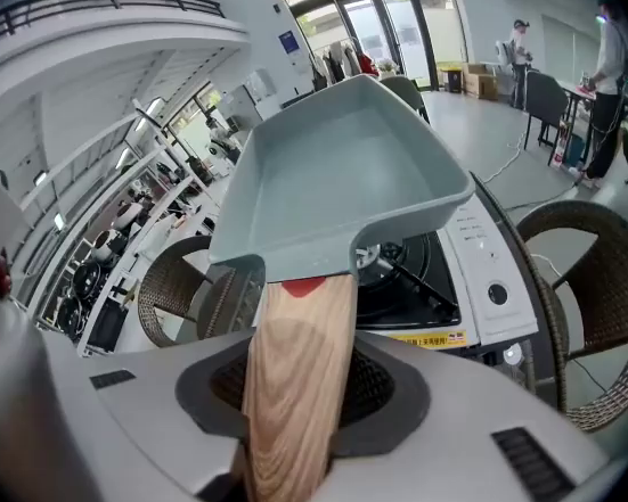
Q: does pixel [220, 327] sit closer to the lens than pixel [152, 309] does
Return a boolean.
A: True
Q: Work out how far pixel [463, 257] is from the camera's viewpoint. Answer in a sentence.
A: The estimated depth of pixel [463, 257] from the camera is 16.8 centimeters.
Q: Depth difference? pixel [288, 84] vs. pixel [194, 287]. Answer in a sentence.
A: The additional distance from the camera to pixel [288, 84], beyond pixel [194, 287], is 214.5 centimeters.
